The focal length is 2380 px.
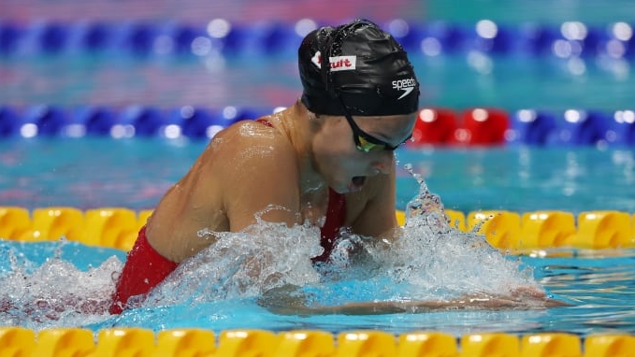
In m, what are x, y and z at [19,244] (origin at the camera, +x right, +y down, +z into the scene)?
(-1.23, 0.27, 9.78)

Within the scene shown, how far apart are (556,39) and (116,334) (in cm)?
1458

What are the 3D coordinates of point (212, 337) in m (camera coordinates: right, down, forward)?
(-0.30, 0.45, 6.74)

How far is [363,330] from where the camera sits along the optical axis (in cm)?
691

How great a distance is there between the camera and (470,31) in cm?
2169

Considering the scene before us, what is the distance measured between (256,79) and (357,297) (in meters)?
12.0

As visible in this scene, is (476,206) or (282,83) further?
(282,83)

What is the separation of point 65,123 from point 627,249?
7156 millimetres

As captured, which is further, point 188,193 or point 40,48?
point 40,48

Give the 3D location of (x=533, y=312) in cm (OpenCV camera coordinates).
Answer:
(64, 40, 710)

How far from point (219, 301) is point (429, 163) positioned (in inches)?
277

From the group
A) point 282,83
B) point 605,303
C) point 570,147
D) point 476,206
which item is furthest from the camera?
point 282,83

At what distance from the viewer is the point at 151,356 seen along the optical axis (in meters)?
6.67

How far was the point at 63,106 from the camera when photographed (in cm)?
1702

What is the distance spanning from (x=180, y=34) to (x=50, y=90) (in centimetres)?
381

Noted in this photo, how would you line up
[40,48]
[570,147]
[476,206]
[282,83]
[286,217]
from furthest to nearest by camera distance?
[40,48] → [282,83] → [570,147] → [476,206] → [286,217]

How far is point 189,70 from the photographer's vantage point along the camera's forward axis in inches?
801

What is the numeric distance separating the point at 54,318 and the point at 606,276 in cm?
227

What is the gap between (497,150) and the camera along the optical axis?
14.9m

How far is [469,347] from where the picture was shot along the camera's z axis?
21.1 feet

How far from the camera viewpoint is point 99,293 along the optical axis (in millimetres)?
7702

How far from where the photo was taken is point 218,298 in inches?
281

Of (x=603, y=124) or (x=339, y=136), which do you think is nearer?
(x=339, y=136)
